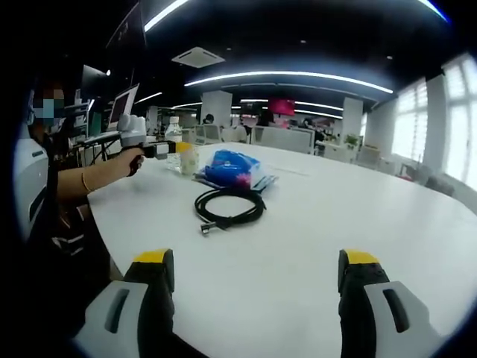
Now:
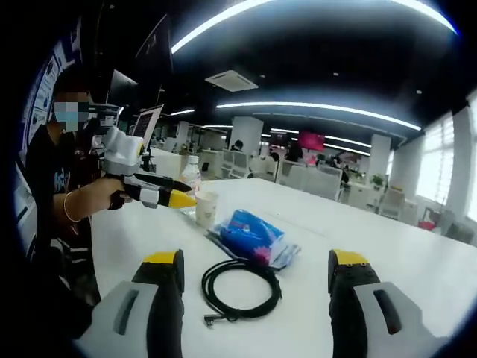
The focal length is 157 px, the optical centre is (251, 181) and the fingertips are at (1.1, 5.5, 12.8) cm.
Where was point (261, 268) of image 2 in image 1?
[245, 191]
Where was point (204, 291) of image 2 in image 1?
[198, 209]
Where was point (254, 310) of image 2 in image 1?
[242, 215]
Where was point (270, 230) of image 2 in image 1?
[247, 159]
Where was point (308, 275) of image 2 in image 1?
[288, 197]
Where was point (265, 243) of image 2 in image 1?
[245, 170]
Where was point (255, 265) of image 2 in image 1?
[239, 191]
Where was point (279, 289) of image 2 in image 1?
[262, 202]
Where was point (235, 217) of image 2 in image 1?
[216, 157]
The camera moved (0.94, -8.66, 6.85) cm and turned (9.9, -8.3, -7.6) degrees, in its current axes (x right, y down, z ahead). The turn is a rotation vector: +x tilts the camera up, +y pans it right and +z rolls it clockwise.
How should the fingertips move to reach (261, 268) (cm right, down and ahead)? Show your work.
In image 1: (245, 191)
Lens distortion: too large to triangulate
Depth ≈ 27.2 cm
Right of the camera ≈ 1.9 cm
Down from the camera ≈ 16.9 cm
Offset = (right, down, depth) − fingertips = (1.9, 16.9, 27.2) − (1.1, 5.5, 12.8) = (0.8, 11.4, 14.4) cm
Between the fingers? no
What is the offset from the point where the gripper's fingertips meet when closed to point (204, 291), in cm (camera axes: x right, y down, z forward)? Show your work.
In image 1: (198, 209)
Lens distortion: too large to triangulate
Depth ≈ 19.4 cm
Right of the camera ≈ -7.4 cm
Down from the camera ≈ 17.1 cm
Offset = (right, down, depth) − fingertips = (-7.4, 17.1, 19.4) − (1.1, 5.5, 12.8) = (-8.5, 11.6, 6.6) cm
Between the fingers? no
